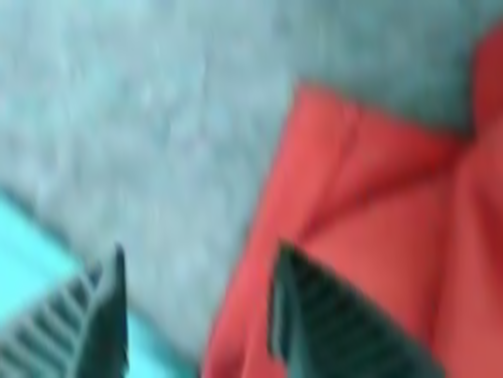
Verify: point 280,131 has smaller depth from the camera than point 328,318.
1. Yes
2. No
2
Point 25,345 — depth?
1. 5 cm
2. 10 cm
2
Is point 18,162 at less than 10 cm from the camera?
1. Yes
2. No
2
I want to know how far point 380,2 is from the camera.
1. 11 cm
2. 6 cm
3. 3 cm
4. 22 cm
4
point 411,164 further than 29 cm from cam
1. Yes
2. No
2
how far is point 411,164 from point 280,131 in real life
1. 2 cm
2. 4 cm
2
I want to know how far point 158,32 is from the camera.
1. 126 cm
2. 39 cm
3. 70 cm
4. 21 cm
4
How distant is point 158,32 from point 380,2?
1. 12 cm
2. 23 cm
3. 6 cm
3
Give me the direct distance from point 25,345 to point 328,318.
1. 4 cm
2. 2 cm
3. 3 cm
1
